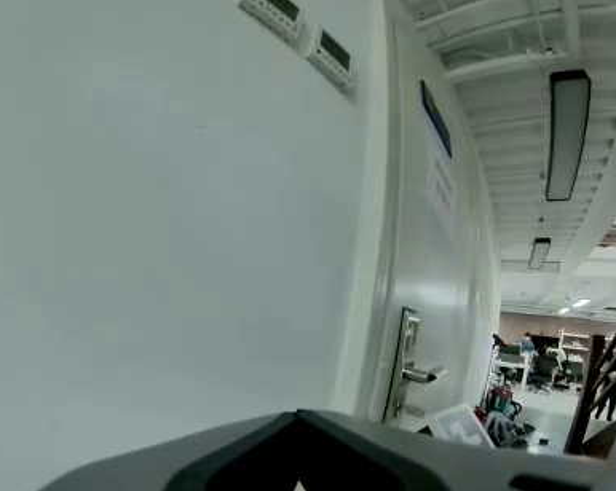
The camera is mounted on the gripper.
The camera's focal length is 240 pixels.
Estimate the distance between the camera and the point at (x=386, y=80). In cm, please. No need to be exact.

about 40 centimeters

From where this photo was taken, how far away is the point at (x=337, y=161)? In cm, please. No need to be exact.

about 31 centimeters

Quick check: how far is the point at (x=275, y=206) from the point at (x=259, y=357)? In cm, please. No need to be exact.

about 15 centimeters

How far away from the viewer does the point at (x=206, y=77) sit? In cm, please. No need to be exact.

about 19 centimeters

